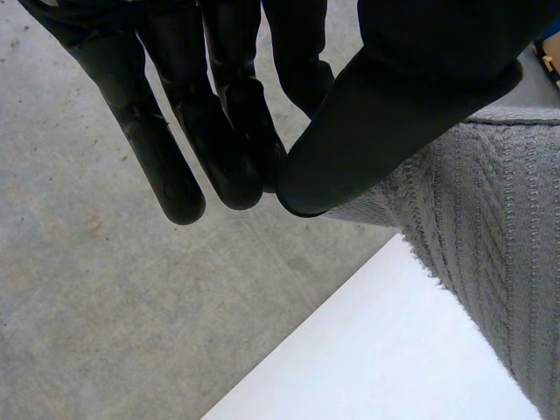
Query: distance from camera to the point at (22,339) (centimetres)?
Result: Its depth is about 56.9 centimetres.
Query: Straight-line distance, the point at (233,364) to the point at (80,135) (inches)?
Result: About 21.0 inches, straight-line.
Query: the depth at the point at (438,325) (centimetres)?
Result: 45.9 centimetres.
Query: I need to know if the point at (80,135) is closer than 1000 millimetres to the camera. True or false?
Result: true
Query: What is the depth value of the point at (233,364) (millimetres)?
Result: It's about 677 millimetres away.
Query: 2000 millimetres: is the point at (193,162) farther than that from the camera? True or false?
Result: false
